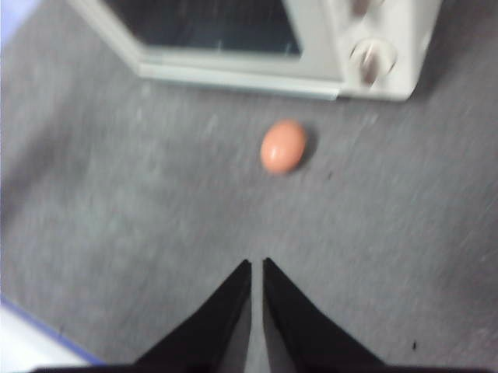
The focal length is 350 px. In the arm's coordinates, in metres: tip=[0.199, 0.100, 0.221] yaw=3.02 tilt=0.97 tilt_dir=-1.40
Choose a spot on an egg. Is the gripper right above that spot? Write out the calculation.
Egg: at (284, 141)
Where the gripper would land: (349, 342)
Error right in the picture ≈ -0.034 m
Error up in the picture ≈ 0.180 m
Picture right, in the arm's axes = (cos(yaw), sin(yaw)) = (cos(3.02), sin(3.02)) = (-0.993, 0.121)
Picture up, in the arm's axes = (-sin(yaw), cos(yaw)) = (-0.121, -0.993)
Move = error right · picture right + error up · picture up = -0.034 · (-0.993, 0.121) + 0.180 · (-0.121, -0.993) = (0.012, -0.183) m
Target = tip + move = (0.199, 0.100) + (0.012, -0.183) = (0.211, -0.083) m
Length of the move = √(0.012² + (-0.183)²) = 0.183 m
Lined up (within 0.02 m)? 0.183 ≥ 0.02, so no
